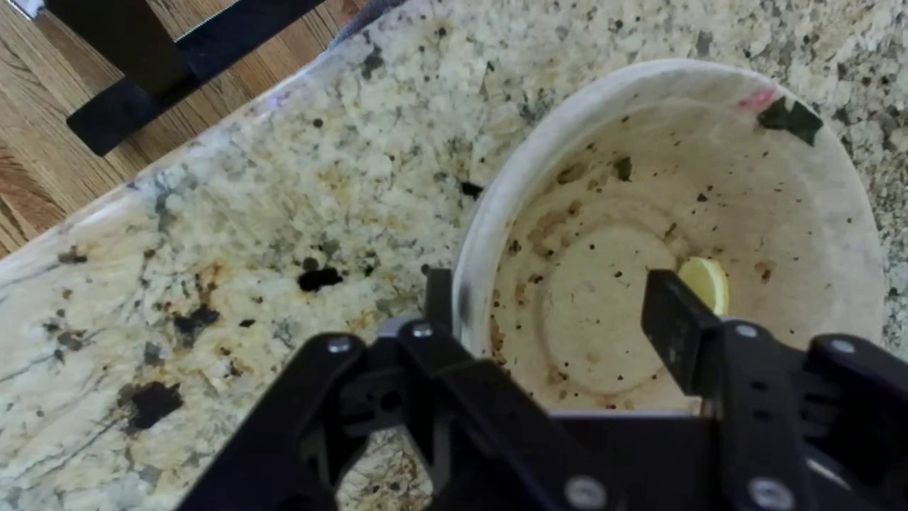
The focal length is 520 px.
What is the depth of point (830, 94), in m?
0.295
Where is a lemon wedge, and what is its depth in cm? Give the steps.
Location: (701, 272)
Edge pixels: (688, 259), (728, 301)
Span in the image = √((728 − 688)² + (301 − 259)²) = 58 px
Actual span ≈ 2.6 cm
Depth = focal length × actual span ÷ span in the image = 520 × 2.6 ÷ 58 = 23.3 cm
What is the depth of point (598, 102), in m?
0.181
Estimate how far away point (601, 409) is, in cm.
25.3
